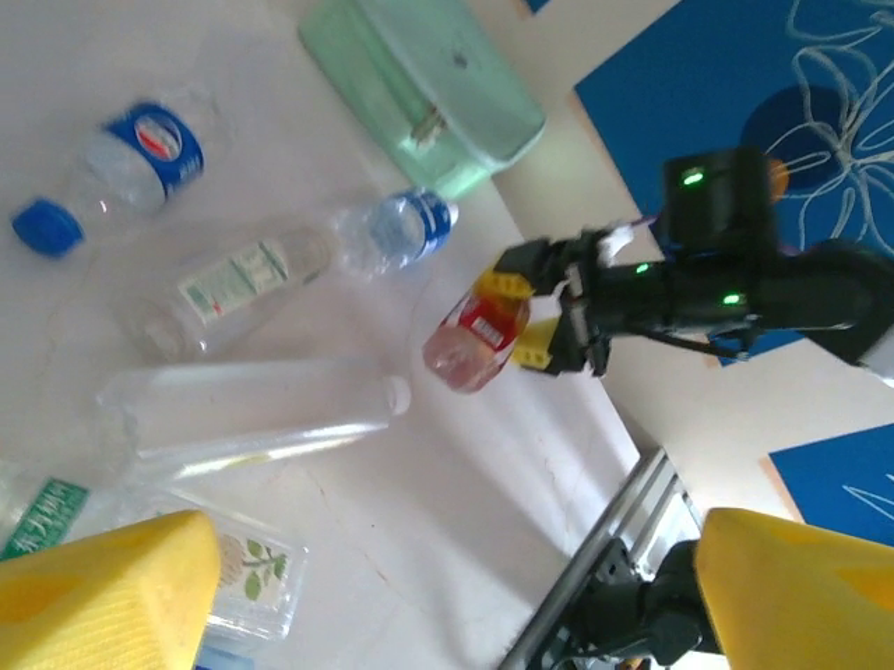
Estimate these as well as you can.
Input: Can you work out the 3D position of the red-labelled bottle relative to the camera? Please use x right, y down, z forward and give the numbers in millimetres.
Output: [16, 10, 408]
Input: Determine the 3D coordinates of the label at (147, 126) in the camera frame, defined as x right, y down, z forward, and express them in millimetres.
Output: [-187, -130, 339]
